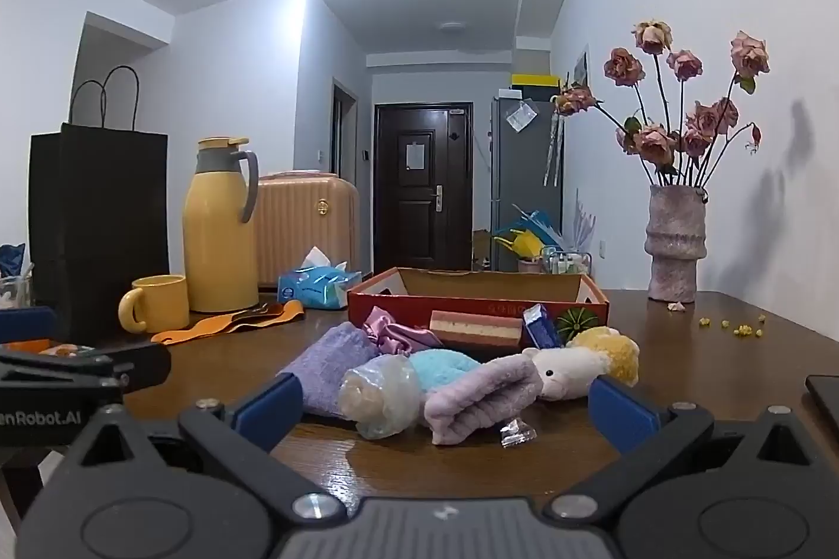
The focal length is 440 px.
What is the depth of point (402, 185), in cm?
510.2
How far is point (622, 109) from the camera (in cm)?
175.4
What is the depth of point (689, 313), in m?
0.717
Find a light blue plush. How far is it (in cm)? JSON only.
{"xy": [438, 366], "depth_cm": 40.3}
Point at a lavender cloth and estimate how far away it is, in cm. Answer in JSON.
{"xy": [493, 393], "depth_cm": 33.8}
